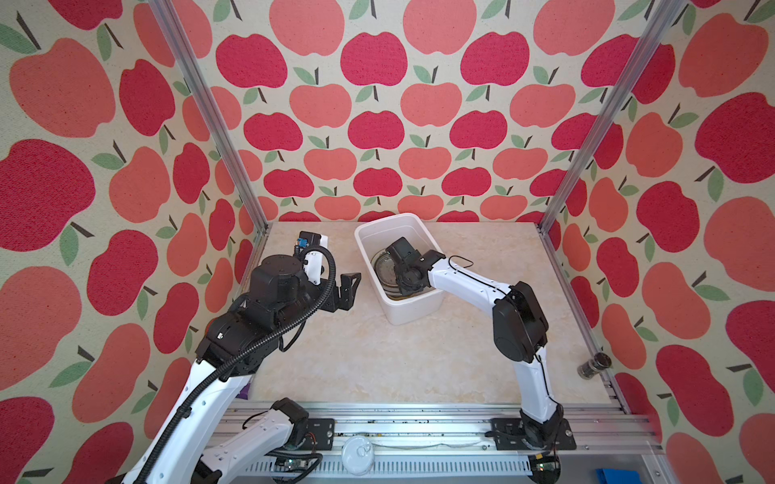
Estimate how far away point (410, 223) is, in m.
1.019
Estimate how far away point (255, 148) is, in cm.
100.6
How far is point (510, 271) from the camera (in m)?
1.099
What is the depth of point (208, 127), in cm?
91.0
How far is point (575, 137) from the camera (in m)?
0.976
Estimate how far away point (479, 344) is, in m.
0.923
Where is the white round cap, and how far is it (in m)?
(358, 451), 0.682 m
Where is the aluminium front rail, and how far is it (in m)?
(439, 440), 0.751 m
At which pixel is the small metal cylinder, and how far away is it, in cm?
(587, 369), 82.7 cm
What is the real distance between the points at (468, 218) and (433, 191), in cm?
21.0
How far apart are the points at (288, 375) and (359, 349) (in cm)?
21.4
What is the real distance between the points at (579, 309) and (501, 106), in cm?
73.8
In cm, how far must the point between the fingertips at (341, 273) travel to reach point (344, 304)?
9.9
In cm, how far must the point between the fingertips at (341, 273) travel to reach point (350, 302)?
10.3
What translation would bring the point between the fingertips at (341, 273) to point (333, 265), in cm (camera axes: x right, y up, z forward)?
1.9, 2.4, -19.4
